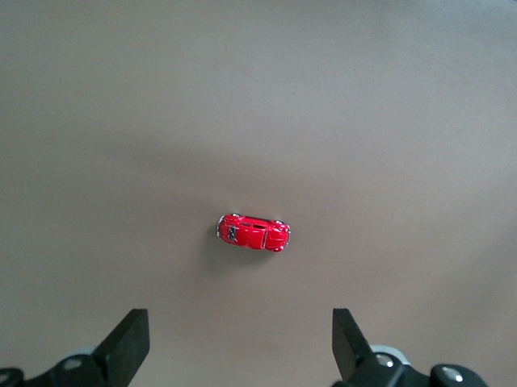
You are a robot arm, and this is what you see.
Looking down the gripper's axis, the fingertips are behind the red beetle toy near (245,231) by 29.5cm.
